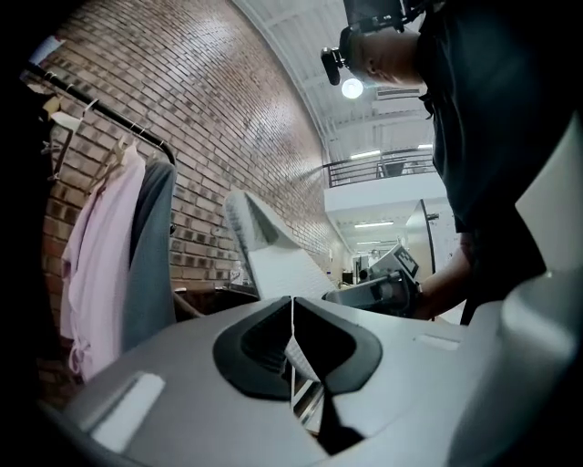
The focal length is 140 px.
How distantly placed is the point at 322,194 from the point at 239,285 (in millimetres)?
2819

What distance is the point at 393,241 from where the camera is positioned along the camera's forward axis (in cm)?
468.4

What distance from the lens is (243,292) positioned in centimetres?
58.7

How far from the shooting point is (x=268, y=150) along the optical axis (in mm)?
1250

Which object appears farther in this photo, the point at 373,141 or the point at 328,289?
the point at 373,141

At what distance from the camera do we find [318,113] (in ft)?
11.19

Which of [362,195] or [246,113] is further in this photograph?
[362,195]

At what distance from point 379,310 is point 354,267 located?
548.8 centimetres

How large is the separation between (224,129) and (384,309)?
1.19 metres

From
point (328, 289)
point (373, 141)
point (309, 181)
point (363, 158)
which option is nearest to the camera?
point (328, 289)

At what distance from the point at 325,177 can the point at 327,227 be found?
1.44 metres

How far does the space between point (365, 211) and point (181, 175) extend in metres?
3.44

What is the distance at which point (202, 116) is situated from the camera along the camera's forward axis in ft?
2.01

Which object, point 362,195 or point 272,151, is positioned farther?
point 362,195

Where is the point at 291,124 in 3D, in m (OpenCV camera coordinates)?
(0.019, -1.753, 1.910)

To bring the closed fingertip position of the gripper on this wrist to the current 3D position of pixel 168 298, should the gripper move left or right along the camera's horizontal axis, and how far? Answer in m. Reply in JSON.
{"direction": "left", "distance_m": 0.198}

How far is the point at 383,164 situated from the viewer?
2.85 meters

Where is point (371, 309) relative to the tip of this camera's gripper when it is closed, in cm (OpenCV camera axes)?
(10.4, 5.5, 5.1)

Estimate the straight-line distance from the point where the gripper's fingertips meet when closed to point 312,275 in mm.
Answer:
75

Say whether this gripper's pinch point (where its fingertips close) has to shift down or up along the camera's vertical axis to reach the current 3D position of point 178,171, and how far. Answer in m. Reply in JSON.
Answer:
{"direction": "up", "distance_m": 0.345}

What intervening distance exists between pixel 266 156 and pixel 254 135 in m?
0.22

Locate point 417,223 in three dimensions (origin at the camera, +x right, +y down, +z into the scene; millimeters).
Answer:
(1480, -95, 1272)

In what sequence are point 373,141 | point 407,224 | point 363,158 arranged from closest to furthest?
1. point 407,224
2. point 363,158
3. point 373,141

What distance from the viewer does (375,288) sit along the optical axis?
0.17 m

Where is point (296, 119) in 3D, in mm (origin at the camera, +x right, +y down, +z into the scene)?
(106, -2108, 2144)

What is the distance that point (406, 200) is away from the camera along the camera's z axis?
2341mm

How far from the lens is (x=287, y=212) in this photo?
1.50 m
